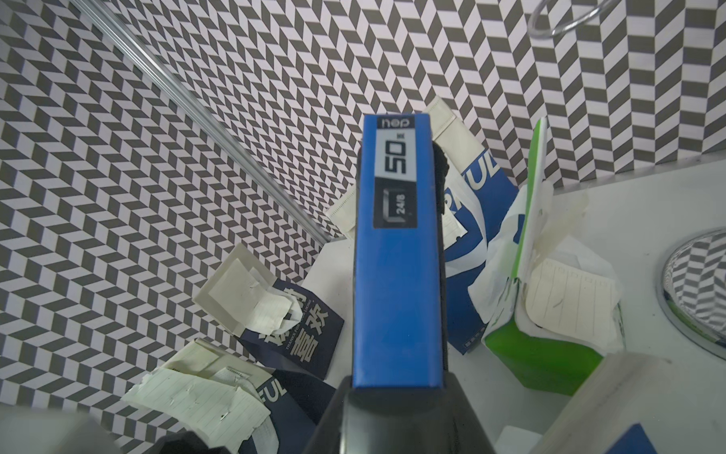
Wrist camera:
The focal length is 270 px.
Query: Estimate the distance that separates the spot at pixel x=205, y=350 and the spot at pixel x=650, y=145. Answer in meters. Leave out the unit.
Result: 0.622
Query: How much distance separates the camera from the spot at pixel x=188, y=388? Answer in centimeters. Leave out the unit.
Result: 27.7
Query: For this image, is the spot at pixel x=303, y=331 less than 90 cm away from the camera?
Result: yes
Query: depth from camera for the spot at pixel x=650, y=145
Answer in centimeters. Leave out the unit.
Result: 36.4
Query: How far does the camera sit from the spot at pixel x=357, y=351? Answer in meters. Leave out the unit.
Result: 0.070
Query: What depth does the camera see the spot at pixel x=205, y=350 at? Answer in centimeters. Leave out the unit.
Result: 28.0
